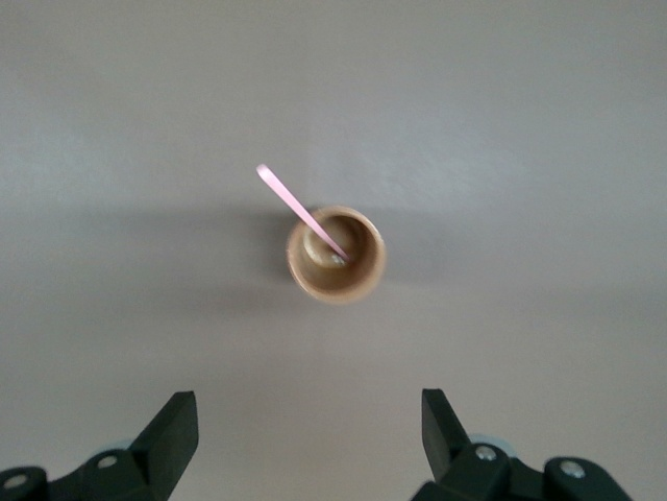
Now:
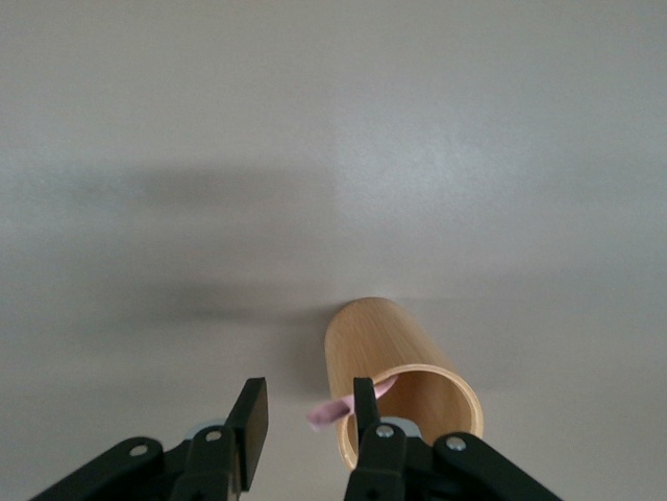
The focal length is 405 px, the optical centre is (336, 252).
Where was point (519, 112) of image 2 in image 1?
[446, 68]
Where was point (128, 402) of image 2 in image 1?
[156, 273]
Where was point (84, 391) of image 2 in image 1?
[127, 263]
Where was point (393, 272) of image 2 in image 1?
[351, 184]
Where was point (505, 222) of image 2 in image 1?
[436, 150]
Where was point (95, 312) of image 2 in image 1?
[138, 204]
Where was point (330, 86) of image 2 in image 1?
[309, 46]
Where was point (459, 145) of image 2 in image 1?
[401, 91]
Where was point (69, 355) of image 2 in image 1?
[118, 234]
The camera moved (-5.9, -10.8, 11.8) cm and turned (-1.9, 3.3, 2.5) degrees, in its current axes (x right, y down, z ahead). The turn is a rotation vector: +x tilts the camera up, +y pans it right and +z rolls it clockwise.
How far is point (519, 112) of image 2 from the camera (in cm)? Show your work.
In image 1: (446, 68)
Lens distortion: small
With the camera's turn undone = (446, 68) rotated by (1.9, -3.3, -2.5) degrees = (414, 50)
Parallax in x = 414 - 519 = -105 px
Pixels from centre = 414 - 336 = 78 px
Depth = (focal length · move right - pixels from centre · move ahead) / parallax = (405 · (-5.9) - 78 · 11.8) / (-105) = (-2389.5 - 920.4) / (-105) = -3309.9 / (-105) = 31.5 cm
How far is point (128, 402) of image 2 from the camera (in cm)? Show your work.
In image 1: (156, 273)
Lens distortion: small
With the camera's turn undone = (156, 273) rotated by (1.9, -3.3, -2.5) degrees = (128, 269)
Parallax in y = 269 - 402 = -133 px
Pixels from centre = 269 - 252 = 17 px
Depth = (focal length · move down - pixels from centre · move ahead) / parallax = (405 · (-10.8) - 17 · 11.8) / (-133) = (-4374 - 200.6) / (-133) = -4574.6 / (-133) = 34.4 cm
